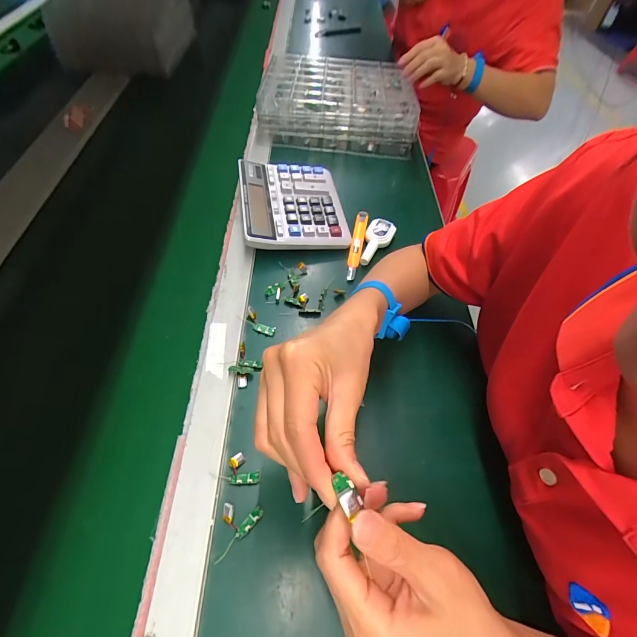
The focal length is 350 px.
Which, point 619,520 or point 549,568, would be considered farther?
point 549,568

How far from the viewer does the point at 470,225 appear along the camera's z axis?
336mm

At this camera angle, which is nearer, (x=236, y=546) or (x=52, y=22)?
(x=236, y=546)

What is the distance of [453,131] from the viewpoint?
1014mm

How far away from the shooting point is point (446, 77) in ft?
2.131

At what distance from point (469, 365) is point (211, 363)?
311 millimetres

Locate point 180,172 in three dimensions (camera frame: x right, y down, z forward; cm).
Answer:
(-40.5, -42.8, 102.3)

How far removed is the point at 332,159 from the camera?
661 millimetres

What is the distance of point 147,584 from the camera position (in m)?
0.295

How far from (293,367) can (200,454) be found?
0.208 m

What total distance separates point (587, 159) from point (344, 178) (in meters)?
0.478

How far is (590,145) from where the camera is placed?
0.249 m

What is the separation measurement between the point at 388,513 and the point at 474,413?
22.3 cm

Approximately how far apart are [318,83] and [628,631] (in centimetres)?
80.9

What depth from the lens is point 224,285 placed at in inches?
18.60

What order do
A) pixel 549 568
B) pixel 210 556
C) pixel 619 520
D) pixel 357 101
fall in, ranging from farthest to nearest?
1. pixel 357 101
2. pixel 210 556
3. pixel 549 568
4. pixel 619 520

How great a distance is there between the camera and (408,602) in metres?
0.178

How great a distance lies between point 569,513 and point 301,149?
0.656 metres

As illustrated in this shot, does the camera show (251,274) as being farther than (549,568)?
Yes

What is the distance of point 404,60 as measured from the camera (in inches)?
24.92

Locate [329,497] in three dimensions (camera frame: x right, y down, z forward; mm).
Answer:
(6, 98, 190)

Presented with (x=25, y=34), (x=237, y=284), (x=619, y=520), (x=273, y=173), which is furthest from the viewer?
(x=25, y=34)

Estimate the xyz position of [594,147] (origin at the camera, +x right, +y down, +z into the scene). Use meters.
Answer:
(0.196, -0.121, 0.246)
